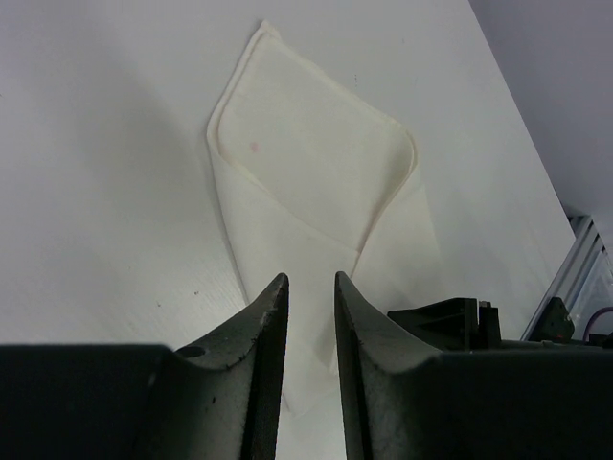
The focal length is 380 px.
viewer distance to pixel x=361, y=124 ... 0.41 m
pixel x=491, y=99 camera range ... 0.55 m
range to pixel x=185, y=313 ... 0.29 m
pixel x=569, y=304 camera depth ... 0.61 m
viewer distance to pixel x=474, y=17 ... 0.55 m
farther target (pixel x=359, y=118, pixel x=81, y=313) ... pixel x=359, y=118
